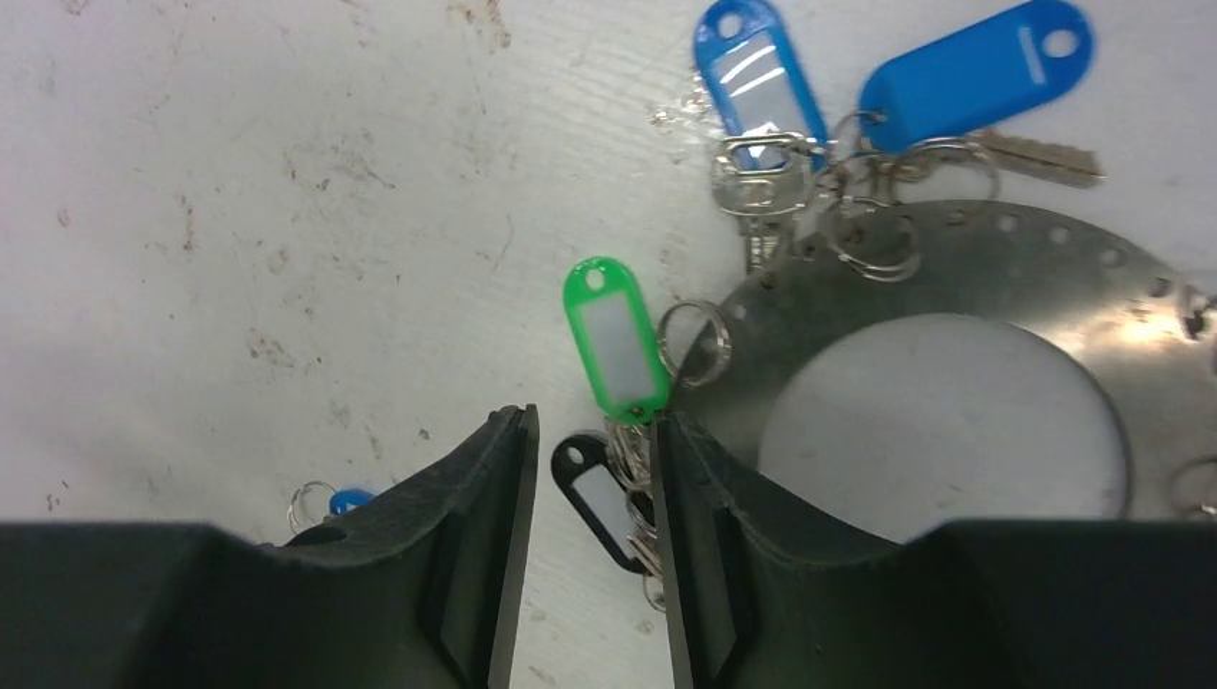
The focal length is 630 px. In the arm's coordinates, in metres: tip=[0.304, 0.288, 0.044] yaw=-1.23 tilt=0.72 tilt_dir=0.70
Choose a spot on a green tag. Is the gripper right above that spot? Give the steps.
Green tag: at (602, 294)
Spot straight below the gripper: (628, 383)
Gap right in the image ≈ -0.007 m
Gap up in the image ≈ 0.026 m
Image right, in the arm's axes = (cos(yaw), sin(yaw)) = (cos(-1.23), sin(-1.23)) = (0.334, -0.942)
Image up, in the arm's axes = (-sin(yaw), cos(yaw)) = (0.942, 0.334)
Move = gap right × image right + gap up × image up = -0.007 × (0.334, -0.942) + 0.026 × (0.942, 0.334) = (0.022, 0.015) m
New position = tip + move = (0.304, 0.288) + (0.022, 0.015) = (0.326, 0.303) m
Length of the move = √(0.022² + 0.015²) = 0.027 m
Lined up (within 0.02 m)? 0.027 ≥ 0.02, so no
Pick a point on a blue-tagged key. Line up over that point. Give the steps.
Blue-tagged key: at (1008, 63)
Spot straight below the gripper: (628, 383)
Gap right in the image ≈ 0.087 m
Gap up in the image ≈ 0.081 m
Image right, in the arm's axes = (cos(yaw), sin(yaw)) = (cos(-1.23), sin(-1.23)) = (0.334, -0.942)
Image up, in the arm's axes = (-sin(yaw), cos(yaw)) = (0.942, 0.334)
Move = gap right × image right + gap up × image up = 0.087 × (0.334, -0.942) + 0.081 × (0.942, 0.334) = (0.105, -0.055) m
New position = tip + move = (0.304, 0.288) + (0.105, -0.055) = (0.409, 0.233) m
Length of the move = √(0.105² + (-0.055)²) = 0.119 m
Lined up before the move (within 0.02 m)? 0.119 ≥ 0.02, so no
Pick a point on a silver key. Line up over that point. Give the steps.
Silver key: at (1058, 164)
Spot straight below the gripper: (628, 383)
Gap right in the image ≈ 0.100 m
Gap up in the image ≈ 0.059 m
Image right, in the arm's axes = (cos(yaw), sin(yaw)) = (cos(-1.23), sin(-1.23)) = (0.334, -0.942)
Image up, in the arm's axes = (-sin(yaw), cos(yaw)) = (0.942, 0.334)
Move = gap right × image right + gap up × image up = 0.100 × (0.334, -0.942) + 0.059 × (0.942, 0.334) = (0.089, -0.074) m
New position = tip + move = (0.304, 0.288) + (0.089, -0.074) = (0.393, 0.214) m
Length of the move = √(0.089² + (-0.074)²) = 0.116 m
Lined up before the move (within 0.02 m)? 0.116 ≥ 0.02, so no
